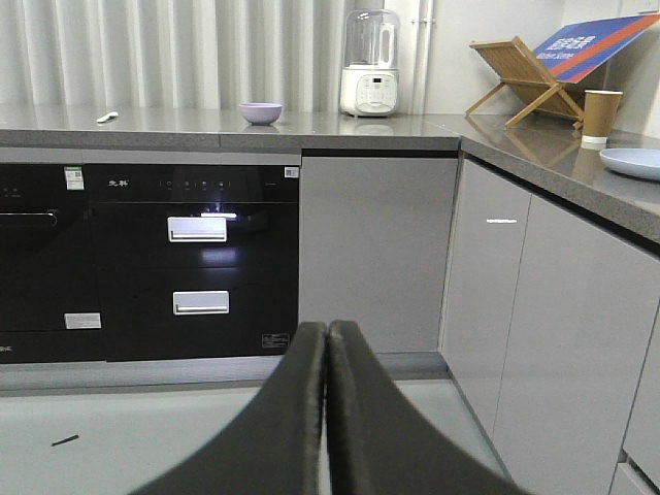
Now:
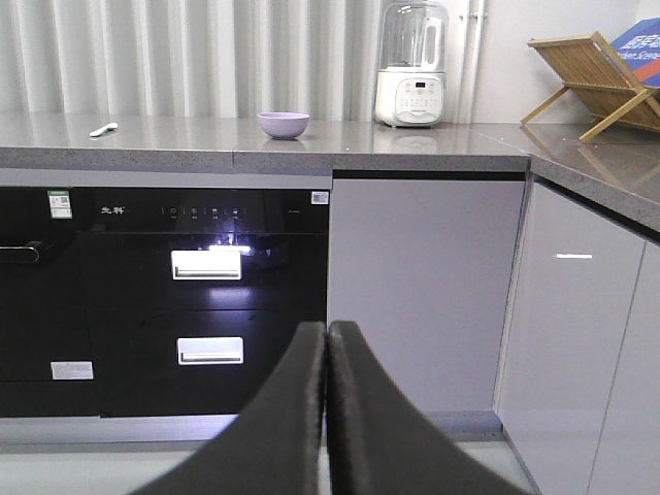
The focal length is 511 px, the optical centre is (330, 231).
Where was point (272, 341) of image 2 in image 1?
[253, 295]
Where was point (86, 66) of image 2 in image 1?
[85, 63]
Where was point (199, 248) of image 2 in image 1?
[191, 214]
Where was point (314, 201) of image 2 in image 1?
[286, 175]
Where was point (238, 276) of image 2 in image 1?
[224, 239]
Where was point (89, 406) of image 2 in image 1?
[97, 353]
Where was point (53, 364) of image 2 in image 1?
[66, 315]
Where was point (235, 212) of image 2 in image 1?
[221, 185]
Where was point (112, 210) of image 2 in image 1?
[118, 183]
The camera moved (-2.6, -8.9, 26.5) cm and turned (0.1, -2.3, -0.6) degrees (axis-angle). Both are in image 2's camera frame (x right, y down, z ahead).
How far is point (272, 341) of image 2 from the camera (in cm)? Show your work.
In image 1: (253, 295)
Lens distortion: small
With the camera's turn undone = (253, 295) rotated by (-0.1, 2.3, 0.6) degrees = (273, 295)
Disparity in y = 295 - 341 = -46 px
Pixels from centre = 295 - 231 = 64 px
Depth = (focal length * move down - pixels from centre * move ahead) / disparity = (511 * (-8.9) - 64 * 26.5) / (-46) = (-4547.9 - 1696) / (-46) = -6243.9 / (-46) = 135.7 cm
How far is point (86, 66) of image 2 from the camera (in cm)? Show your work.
In image 1: (85, 63)
Lens distortion: small
With the camera's turn undone = (85, 63) rotated by (-0.1, 2.3, 0.6) degrees = (112, 65)
Disparity in x = 112 - 86 = 26 px
Pixels from centre = 112 - 330 = -218 px
Depth = (focal length * move right - pixels from centre * move ahead) / disparity = (511 * (-2.6) - (-218) * 26.5) / 26 = (-1328.6 - (-5777)) / 26 = 4448.4 / 26 = 171.1 cm
